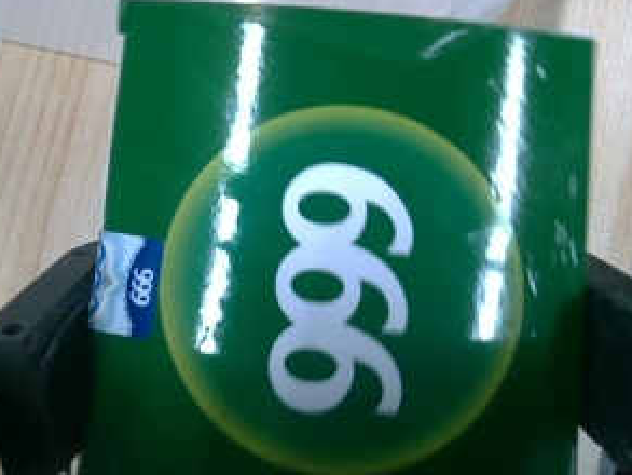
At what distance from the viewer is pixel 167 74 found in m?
0.071

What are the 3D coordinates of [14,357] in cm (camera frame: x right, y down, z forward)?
(-4.0, 1.6, 5.9)

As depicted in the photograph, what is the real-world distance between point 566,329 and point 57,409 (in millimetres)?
78

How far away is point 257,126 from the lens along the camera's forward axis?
0.072 m

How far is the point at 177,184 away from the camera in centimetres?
7.1

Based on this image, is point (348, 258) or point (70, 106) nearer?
point (348, 258)

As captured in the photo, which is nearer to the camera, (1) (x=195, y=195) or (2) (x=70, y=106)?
(1) (x=195, y=195)

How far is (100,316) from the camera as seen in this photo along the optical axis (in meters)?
0.071

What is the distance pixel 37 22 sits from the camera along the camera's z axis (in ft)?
0.471

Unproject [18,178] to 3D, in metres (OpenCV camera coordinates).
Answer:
(-0.096, -0.019, 0.141)

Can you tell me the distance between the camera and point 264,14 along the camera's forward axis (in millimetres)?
72

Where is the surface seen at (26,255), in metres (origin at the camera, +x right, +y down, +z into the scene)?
(-0.092, 0.006, 0.141)

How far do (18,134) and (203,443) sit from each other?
0.125 metres

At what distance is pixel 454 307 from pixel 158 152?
51 millimetres

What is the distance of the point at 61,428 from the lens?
0.216 feet

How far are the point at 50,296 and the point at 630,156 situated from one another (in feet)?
0.551

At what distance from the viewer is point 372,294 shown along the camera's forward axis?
0.072 m

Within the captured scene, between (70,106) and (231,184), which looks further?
(70,106)

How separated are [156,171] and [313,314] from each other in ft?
0.108

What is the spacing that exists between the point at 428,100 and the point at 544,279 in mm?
33

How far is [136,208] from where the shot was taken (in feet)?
0.232
